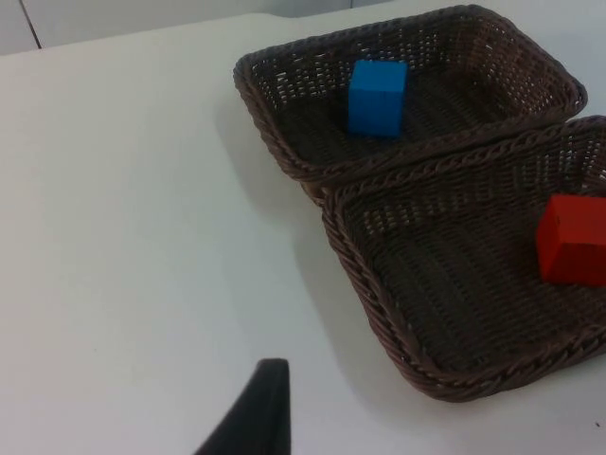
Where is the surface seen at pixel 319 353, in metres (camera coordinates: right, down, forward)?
(0.010, 0.086, 0.436)

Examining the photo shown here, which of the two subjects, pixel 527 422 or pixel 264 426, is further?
pixel 527 422

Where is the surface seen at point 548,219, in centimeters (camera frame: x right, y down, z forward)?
(18.8, -1.5, 45.5)

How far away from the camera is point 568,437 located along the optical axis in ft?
1.297

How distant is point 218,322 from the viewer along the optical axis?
1.489 feet

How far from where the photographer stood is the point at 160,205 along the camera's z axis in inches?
21.03

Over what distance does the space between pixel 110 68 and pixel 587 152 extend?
512 mm

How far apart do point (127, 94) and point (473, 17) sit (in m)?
0.380

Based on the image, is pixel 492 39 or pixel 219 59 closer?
pixel 492 39

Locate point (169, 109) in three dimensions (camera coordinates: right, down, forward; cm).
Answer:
(-14.6, -13.8, 62.4)

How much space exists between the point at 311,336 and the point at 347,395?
0.054 m

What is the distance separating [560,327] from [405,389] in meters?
0.128

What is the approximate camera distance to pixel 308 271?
48.5 cm

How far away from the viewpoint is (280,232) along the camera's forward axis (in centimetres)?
51.2

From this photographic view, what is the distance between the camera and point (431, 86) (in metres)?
0.620

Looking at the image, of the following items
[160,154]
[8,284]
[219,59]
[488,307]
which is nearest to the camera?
[488,307]

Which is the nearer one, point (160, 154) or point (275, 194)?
point (275, 194)

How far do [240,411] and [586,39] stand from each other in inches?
29.03

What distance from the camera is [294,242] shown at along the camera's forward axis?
505 mm

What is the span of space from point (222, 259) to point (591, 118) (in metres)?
0.340

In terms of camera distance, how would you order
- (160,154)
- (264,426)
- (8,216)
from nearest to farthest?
1. (264,426)
2. (8,216)
3. (160,154)

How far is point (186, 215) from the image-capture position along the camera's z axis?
0.525 metres

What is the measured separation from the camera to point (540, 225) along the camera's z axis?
1.544 ft
